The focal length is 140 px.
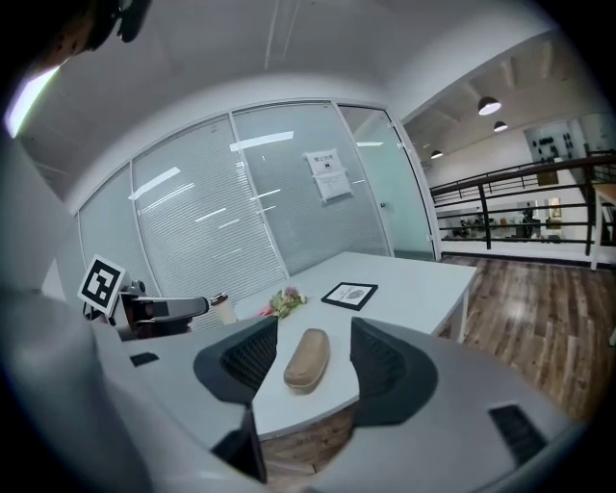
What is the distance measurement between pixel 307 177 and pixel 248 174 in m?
0.495

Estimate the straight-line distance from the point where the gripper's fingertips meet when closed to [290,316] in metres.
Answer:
0.552

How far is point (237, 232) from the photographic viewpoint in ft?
3.459

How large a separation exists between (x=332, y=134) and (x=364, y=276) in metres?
1.405

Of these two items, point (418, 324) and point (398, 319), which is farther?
point (398, 319)

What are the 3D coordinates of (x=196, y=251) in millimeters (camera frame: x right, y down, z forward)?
(-892, 35, 971)

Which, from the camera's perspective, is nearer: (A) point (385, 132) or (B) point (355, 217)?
(B) point (355, 217)

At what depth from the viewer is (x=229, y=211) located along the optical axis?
3.387 ft

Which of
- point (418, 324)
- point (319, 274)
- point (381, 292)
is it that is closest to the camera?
point (418, 324)

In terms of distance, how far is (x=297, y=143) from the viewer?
1158 mm

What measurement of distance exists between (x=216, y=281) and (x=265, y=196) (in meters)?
0.785

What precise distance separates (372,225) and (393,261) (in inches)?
29.68

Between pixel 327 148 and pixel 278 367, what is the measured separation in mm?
1589

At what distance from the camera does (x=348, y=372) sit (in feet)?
0.853

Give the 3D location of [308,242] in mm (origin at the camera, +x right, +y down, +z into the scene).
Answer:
(-17, -43, 1218)

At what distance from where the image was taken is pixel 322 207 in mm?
1242

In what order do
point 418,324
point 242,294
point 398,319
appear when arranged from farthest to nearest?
point 242,294, point 398,319, point 418,324

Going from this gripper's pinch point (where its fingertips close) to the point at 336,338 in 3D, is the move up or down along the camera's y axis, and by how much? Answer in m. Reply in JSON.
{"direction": "down", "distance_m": 0.213}

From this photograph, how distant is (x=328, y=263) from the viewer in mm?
1135

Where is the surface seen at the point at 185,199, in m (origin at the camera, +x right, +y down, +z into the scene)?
(-1.009, -0.384, 0.926)

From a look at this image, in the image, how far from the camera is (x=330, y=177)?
1246 millimetres

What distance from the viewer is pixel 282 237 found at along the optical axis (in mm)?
1160

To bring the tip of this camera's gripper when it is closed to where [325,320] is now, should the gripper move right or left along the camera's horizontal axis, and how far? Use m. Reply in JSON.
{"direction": "right", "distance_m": 0.061}

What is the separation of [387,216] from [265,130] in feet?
6.523

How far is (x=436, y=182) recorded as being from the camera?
146.23 inches

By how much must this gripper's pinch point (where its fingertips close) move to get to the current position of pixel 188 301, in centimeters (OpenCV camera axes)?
(-15.7, 2.0, 4.8)

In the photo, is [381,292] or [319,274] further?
[319,274]
